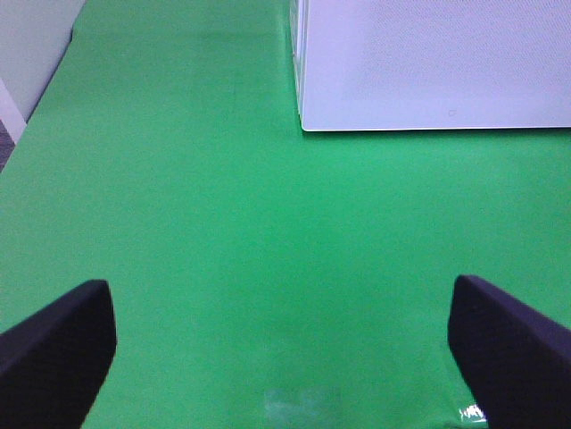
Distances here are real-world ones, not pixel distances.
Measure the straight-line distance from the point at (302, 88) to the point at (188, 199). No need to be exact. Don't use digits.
seven inches
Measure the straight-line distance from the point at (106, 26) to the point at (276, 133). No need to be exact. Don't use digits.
sixteen inches
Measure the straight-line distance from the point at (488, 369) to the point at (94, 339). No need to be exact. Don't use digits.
four inches
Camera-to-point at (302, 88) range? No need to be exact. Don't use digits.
twenty inches
